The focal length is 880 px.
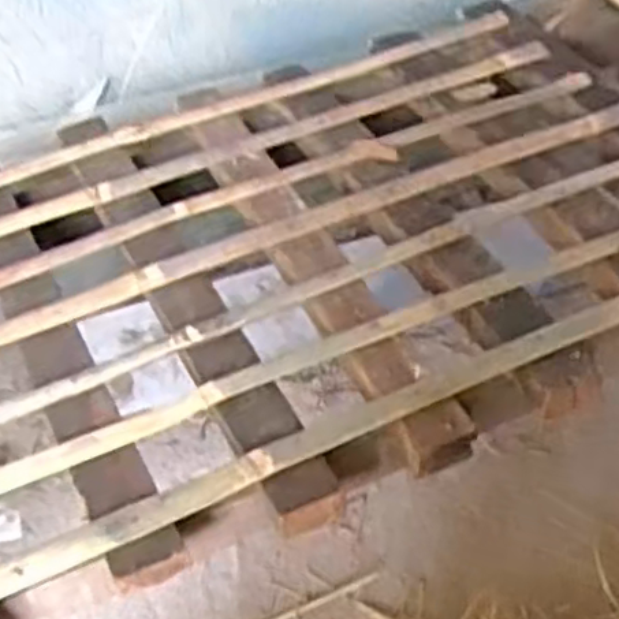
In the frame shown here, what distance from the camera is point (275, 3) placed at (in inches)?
56.16

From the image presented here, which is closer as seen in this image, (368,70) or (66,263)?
(66,263)

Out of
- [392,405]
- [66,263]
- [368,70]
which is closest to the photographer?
[392,405]

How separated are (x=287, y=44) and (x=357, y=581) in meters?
0.854

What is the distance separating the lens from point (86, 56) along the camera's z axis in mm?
1389

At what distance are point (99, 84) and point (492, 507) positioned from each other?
2.801 feet

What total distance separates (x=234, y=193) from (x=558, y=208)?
34.0cm

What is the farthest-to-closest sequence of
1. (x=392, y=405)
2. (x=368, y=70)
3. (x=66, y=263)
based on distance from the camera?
(x=368, y=70) > (x=66, y=263) > (x=392, y=405)

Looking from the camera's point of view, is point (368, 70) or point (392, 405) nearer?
point (392, 405)

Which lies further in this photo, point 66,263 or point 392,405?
point 66,263

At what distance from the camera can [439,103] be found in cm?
109.8

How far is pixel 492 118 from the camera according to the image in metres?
1.065

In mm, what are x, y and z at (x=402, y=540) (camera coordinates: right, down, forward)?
(113, 280, 1028)

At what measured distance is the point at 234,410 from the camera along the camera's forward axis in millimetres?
770

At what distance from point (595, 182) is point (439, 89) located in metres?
0.257

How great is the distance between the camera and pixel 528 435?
1.133 metres

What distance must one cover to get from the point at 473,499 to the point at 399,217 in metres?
0.366

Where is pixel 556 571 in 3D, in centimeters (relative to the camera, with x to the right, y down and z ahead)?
(28.8, 30.5, 97.8)

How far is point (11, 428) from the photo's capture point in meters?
1.178

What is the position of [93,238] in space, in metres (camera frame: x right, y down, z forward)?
(-0.233, -0.070, 0.983)

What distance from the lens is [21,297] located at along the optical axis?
0.948 m

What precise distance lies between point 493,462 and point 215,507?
20.57 inches

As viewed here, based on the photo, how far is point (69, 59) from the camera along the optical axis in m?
1.382
